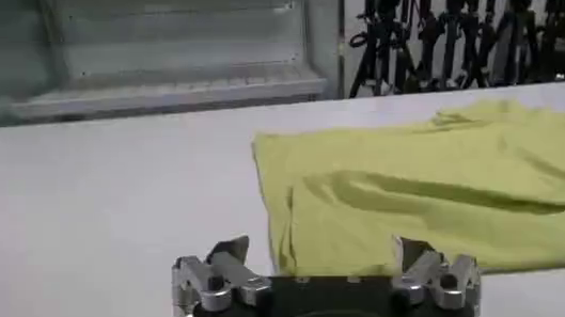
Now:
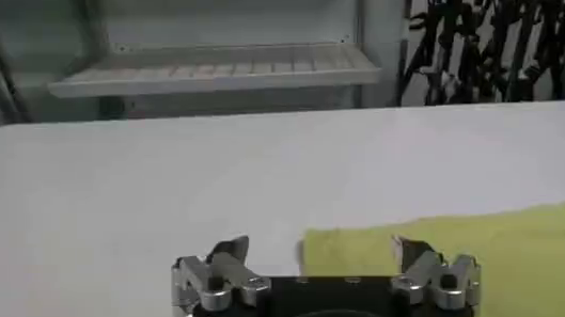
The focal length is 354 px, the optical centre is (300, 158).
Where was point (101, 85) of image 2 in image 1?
[65, 104]
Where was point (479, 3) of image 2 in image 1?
[404, 21]
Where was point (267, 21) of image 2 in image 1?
[223, 44]
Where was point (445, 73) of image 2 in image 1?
[385, 83]
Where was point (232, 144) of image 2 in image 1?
[187, 132]
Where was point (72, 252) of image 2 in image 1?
[52, 204]
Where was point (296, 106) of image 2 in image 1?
hidden
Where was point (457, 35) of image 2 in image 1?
[391, 49]
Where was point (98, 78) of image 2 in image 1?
[62, 98]
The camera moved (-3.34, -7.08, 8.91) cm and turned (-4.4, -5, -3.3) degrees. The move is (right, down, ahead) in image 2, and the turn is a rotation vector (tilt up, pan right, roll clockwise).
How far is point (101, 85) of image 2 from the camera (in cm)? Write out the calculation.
Match in image 1: (65, 104)
Lens distortion: small
Corrected for the turn = (65, 104) rotated by (4.4, 5, 3.3) degrees = (108, 67)
Parallax in y = 67 - 85 = -18 px
Pixels from centre = 67 - 158 = -91 px
Depth = (focal length * move down - pixels from centre * move ahead) / parallax = (354 * (-7.08) - (-91) * 8.91) / (-18) = (-2506.32 - (-810.81)) / (-18) = -1695.51 / (-18) = 94.2 cm
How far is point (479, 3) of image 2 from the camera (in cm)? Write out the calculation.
Match in image 1: (404, 21)
Lens distortion: small
Corrected for the turn = (404, 21) rotated by (4.4, 5, 3.3) degrees = (452, -9)
Parallax in x = 452 - 479 = -27 px
Pixels from centre = 452 - 300 = 152 px
Depth = (focal length * move right - pixels from centre * move ahead) / parallax = (354 * (-3.34) - 152 * 8.91) / (-27) = (-1182.36 - 1354.32) / (-27) = -2536.68 / (-27) = 94.0 cm
